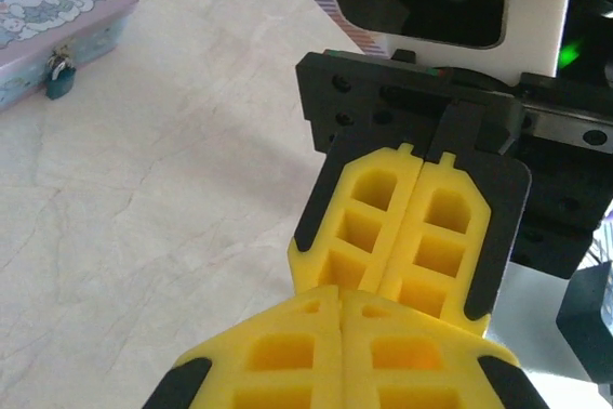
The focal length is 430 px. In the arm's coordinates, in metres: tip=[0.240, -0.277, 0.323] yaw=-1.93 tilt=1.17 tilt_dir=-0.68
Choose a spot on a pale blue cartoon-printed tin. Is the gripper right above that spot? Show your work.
Pale blue cartoon-printed tin: pixel (68, 2)
Going straight down, the gripper lands at: (80, 405)
Offset right in the image: about -0.109 m
Offset up in the image: about 0.267 m
Image right, in the arm's axes = (cos(yaw), sin(yaw)) = (cos(-1.93), sin(-1.93)) = (-0.352, -0.936)
Image up, in the arm's axes = (-sin(yaw), cos(yaw)) = (0.936, -0.352)
Move = offset right * image right + offset up * image up = -0.109 * (-0.352, -0.936) + 0.267 * (0.936, -0.352) = (0.288, 0.008) m
Goal = tip + move = (0.240, -0.277) + (0.288, 0.008) = (0.528, -0.269) m
Length of the move = sqrt(0.288^2 + 0.008^2) = 0.288 m
Lined up (within 0.02 m)? 0.288 >= 0.02, so no
